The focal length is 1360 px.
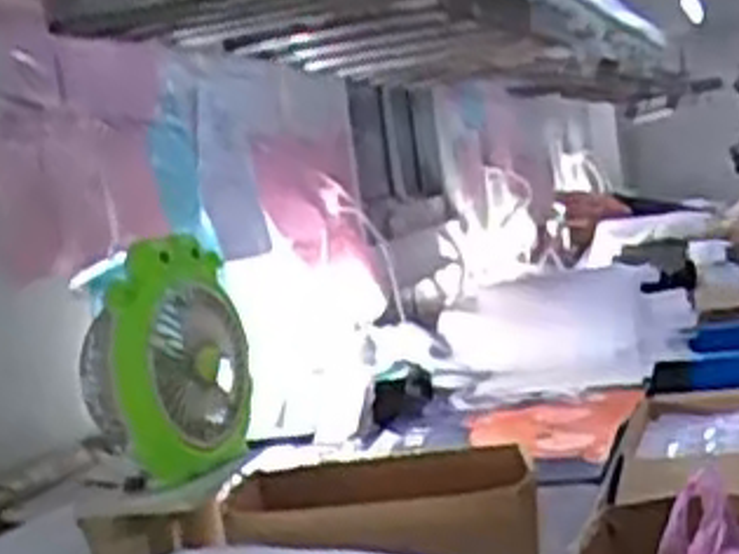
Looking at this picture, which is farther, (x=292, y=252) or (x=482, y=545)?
(x=292, y=252)

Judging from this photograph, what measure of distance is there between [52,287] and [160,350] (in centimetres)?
26.0

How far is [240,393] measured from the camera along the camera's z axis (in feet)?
5.851

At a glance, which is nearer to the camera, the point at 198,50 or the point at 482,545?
the point at 482,545

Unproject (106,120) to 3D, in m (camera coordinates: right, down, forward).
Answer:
(-0.402, -0.239, 2.099)

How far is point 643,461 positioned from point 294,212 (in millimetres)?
1124

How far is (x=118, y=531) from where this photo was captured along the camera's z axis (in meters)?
1.582

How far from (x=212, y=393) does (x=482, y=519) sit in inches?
19.97

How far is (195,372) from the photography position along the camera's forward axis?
5.560ft

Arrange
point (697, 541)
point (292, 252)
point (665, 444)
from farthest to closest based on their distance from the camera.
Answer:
point (292, 252) → point (665, 444) → point (697, 541)

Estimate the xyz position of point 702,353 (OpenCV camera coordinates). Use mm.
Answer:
(690, 158, 2797)

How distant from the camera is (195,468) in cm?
160.5

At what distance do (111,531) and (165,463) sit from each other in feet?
0.321

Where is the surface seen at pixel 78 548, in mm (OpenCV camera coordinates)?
(-300, 280, 1419)

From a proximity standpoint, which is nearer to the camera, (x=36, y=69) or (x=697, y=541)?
(x=697, y=541)

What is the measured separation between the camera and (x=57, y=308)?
1.822 m

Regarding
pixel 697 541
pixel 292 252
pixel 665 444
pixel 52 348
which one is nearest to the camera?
pixel 697 541

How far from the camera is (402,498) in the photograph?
4.685ft

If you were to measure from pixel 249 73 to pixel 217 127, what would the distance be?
0.122m

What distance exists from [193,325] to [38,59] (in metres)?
0.554

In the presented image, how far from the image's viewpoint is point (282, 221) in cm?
290.2

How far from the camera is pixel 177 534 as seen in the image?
160.0 cm

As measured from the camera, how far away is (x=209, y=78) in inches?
100.60
